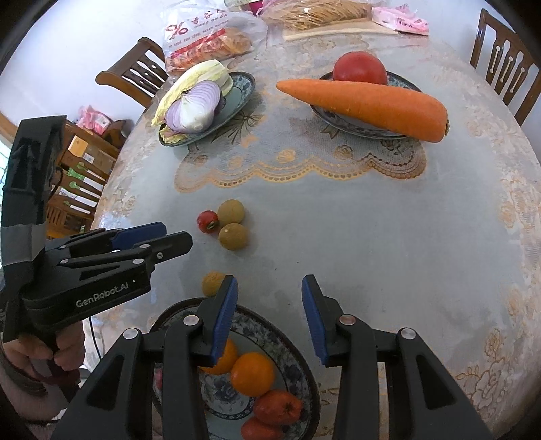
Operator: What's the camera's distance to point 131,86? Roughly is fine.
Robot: Roughly 48 cm.
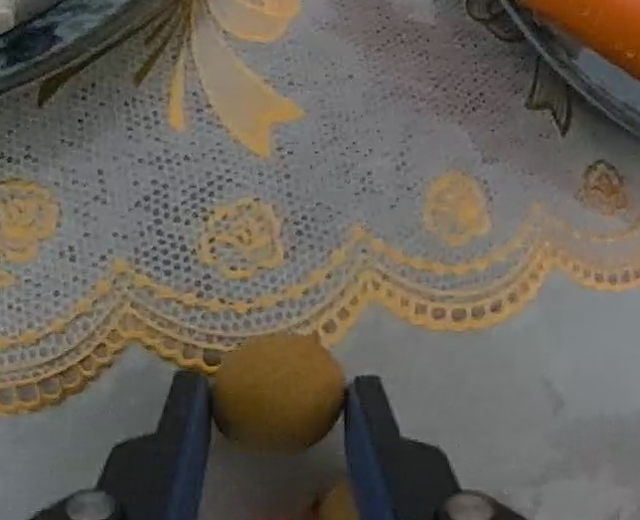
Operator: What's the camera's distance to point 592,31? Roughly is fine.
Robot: Roughly 15 cm.
